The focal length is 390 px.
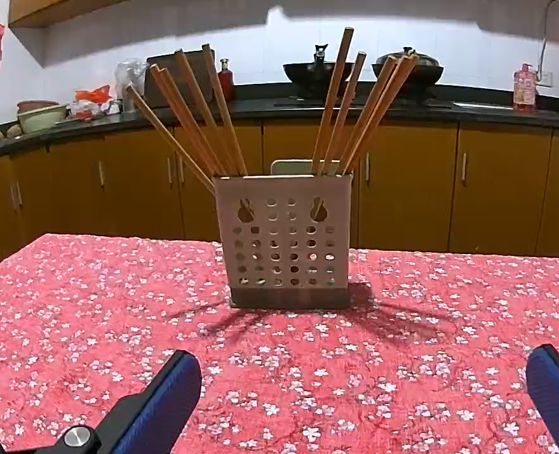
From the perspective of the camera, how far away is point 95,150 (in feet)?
5.477

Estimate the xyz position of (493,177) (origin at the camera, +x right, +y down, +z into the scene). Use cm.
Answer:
(84.6, -20.7, 139.1)

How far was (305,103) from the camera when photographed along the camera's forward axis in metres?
1.583

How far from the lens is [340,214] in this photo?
0.367m

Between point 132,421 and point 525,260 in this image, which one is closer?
point 132,421

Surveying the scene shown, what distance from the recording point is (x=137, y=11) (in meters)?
1.981

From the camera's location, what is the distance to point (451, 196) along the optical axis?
145.4 cm

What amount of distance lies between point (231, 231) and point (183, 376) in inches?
11.34

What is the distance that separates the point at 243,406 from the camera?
282mm

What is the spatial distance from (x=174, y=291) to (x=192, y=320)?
7.3 cm

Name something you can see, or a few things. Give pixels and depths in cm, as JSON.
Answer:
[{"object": "red floral tablecloth", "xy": [493, 334], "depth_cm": 32.9}, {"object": "perforated metal utensil holder", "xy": [284, 239], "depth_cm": 38.4}]

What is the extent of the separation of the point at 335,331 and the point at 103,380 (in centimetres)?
22.7

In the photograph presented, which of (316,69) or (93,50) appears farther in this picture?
(93,50)

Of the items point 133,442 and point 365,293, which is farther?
point 365,293

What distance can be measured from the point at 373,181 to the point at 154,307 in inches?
47.77

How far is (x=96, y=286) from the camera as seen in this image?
47.8 cm

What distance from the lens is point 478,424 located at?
23.2 cm

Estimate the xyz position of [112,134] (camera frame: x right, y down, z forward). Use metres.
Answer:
(-0.768, -0.410, 1.628)
